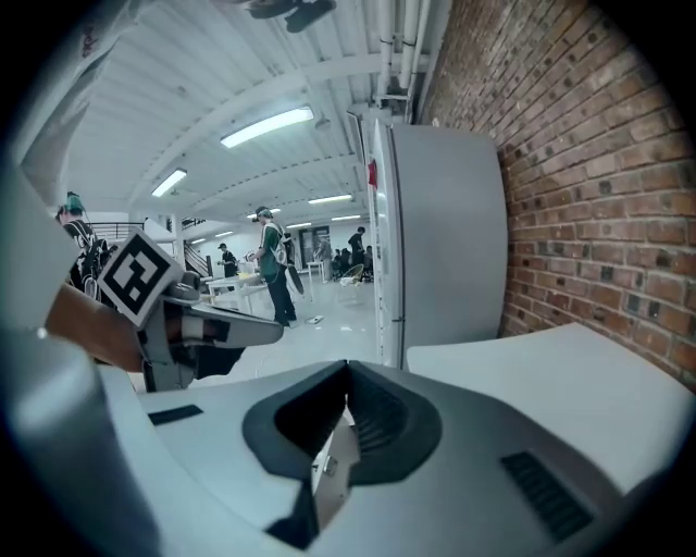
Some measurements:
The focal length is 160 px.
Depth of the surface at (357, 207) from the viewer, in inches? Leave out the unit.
155
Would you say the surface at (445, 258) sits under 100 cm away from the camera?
yes
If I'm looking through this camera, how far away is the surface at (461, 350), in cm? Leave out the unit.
32
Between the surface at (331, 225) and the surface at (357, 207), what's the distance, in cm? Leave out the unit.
82
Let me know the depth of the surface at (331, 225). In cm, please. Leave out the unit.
405
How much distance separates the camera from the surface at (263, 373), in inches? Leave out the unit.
52
